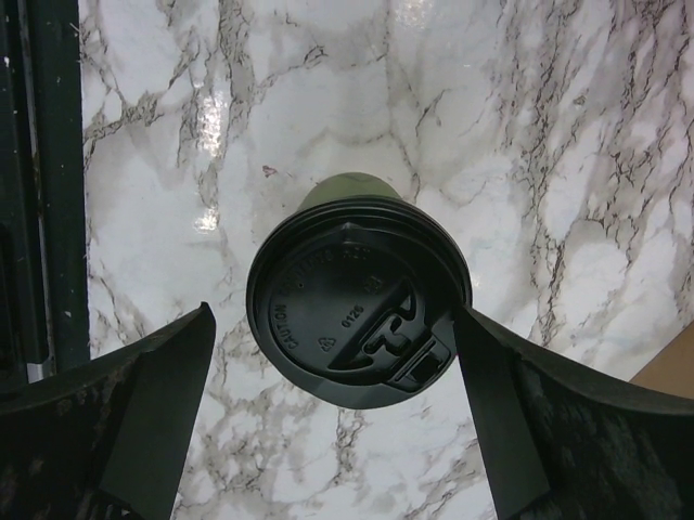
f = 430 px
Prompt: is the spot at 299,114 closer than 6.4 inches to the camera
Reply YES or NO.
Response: NO

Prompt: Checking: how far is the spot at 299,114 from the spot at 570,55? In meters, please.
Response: Somewhere around 0.153 meters.

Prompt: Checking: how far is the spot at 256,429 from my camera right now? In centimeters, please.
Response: Roughly 34.3 centimeters from the viewpoint.

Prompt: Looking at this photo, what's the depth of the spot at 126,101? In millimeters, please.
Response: It's roughly 237 millimeters from the lens.

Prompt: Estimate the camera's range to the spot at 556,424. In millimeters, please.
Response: 77 millimeters, roughly.

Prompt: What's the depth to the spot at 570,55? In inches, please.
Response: The camera is 9.1 inches from the spot at 570,55.

